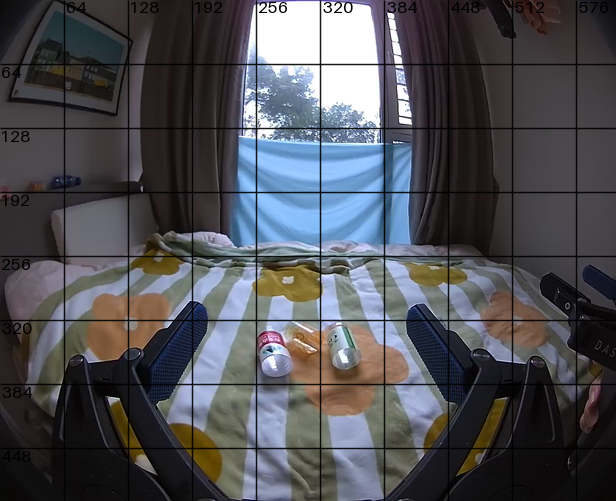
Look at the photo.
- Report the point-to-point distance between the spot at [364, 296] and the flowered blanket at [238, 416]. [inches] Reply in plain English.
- Between the spot at [364, 296] and the flowered blanket at [238, 416], the distance is 20.6 inches.
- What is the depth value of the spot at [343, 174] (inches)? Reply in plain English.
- In camera coordinates, the spot at [343, 174] has a depth of 51.8 inches.
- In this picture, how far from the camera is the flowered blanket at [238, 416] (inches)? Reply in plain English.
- Looking through the camera, the flowered blanket at [238, 416] is about 11.8 inches away.
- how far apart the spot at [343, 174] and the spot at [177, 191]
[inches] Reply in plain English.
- The 3D distance between the spot at [343, 174] and the spot at [177, 191] comes to 36.8 inches.
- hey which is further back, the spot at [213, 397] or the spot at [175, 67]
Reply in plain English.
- From the camera's viewpoint, the farther of the spot at [213, 397] and the spot at [175, 67] is the spot at [175, 67].
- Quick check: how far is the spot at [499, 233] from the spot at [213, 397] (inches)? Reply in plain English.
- The estimated distance from the spot at [213, 397] to the spot at [499, 233] is 60.5 inches.
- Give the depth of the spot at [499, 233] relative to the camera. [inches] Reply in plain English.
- The depth of the spot at [499, 233] is 42.4 inches.
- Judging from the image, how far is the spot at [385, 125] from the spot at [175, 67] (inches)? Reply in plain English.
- distance from the spot at [385, 125] to the spot at [175, 67] is roughly 51.1 inches
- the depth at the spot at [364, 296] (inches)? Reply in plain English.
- The estimated depth of the spot at [364, 296] from the camera is 28.3 inches.
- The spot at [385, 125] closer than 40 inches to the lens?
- No
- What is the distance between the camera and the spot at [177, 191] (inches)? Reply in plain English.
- Measured from the camera, the spot at [177, 191] is 44.7 inches away.
